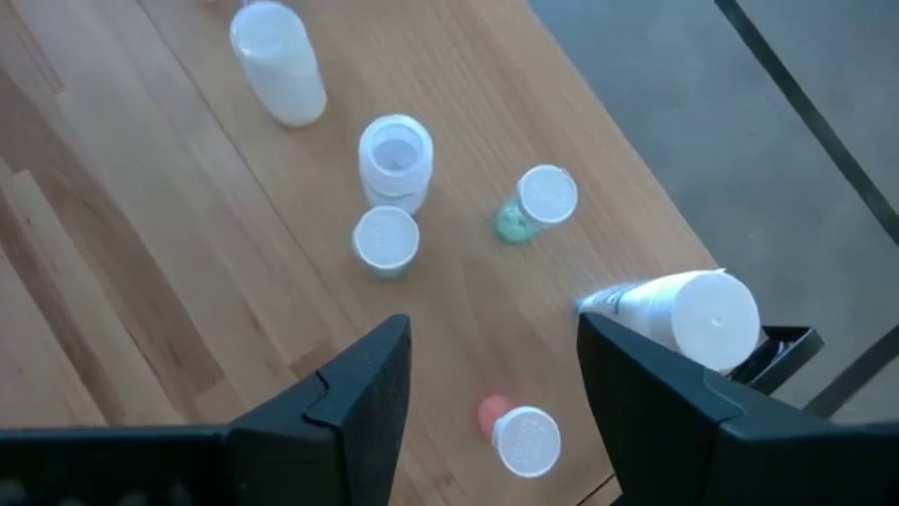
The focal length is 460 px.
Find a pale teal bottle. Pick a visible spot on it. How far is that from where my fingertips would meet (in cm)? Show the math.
Where the fingertips would meet: at (503, 331), depth ≈ 10.9 cm
Pale teal bottle: at (535, 211), depth ≈ 19.6 cm
Forward = object depth - fingertip depth = 19.6 - 10.9 = 8.7 cm
Right of the fingertips ≈ 2.2 cm
Down from the fingertips ≈ -3.7 cm
Straight-line distance = √(forward² + right² + down²) = √(8.7² + 2.2² + (-3.7)²) = 9.7 cm
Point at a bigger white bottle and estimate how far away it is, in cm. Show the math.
Position in the image: (270, 40)
Opposite edges: (247, 77), (313, 48)
Apparent span = √((313 - 247)² + (77 - 48)²) = 72 px
Real span ≈ 3.2 cm
Depth = focal length · real span / apparent span = 460 · 3.2 / 72 = 20.4 cm
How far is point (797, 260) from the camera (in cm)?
137.4
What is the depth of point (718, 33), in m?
1.45
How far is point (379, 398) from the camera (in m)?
0.07
